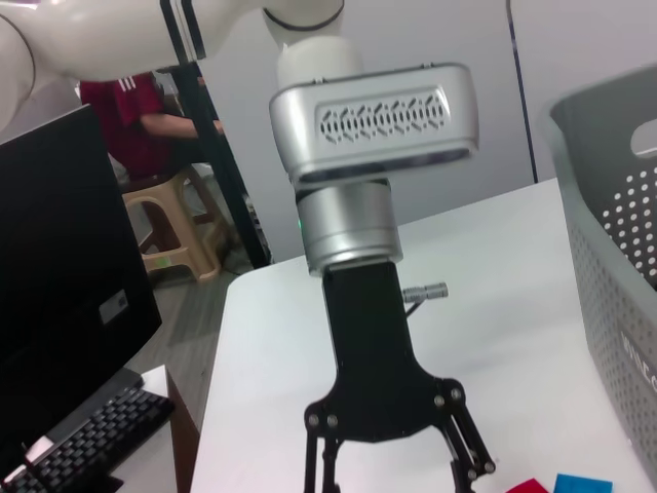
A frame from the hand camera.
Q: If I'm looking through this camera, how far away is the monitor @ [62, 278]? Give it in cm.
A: about 77.8 cm
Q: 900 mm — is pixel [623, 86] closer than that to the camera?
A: yes
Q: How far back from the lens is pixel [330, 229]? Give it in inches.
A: about 13.5 in
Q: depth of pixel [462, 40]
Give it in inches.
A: about 30.6 in
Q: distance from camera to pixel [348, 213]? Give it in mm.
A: about 341 mm
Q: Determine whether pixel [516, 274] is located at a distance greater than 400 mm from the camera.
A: yes
